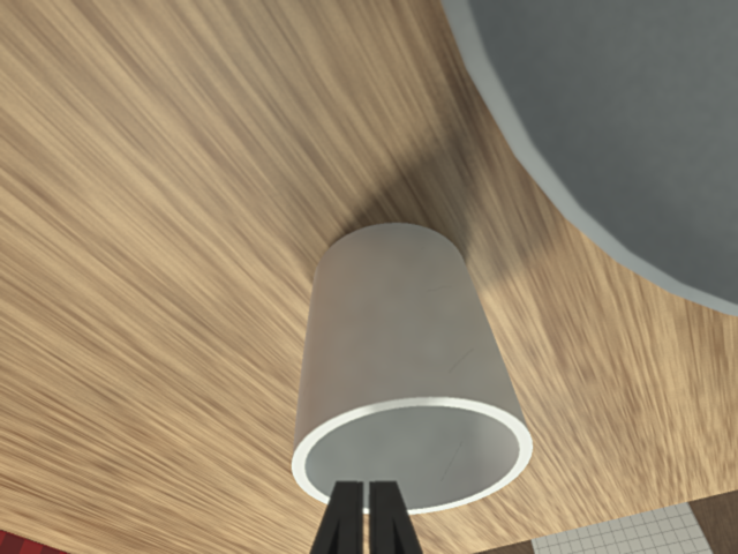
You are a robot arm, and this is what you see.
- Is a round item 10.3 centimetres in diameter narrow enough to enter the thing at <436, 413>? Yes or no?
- No.
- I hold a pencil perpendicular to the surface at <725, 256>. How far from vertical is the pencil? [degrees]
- 73 degrees.
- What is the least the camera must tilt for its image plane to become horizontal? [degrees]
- 43 degrees.
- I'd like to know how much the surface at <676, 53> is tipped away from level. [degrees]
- 48 degrees.
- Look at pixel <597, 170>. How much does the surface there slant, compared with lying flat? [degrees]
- 72 degrees.
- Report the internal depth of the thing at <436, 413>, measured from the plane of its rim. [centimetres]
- 6.3 centimetres.
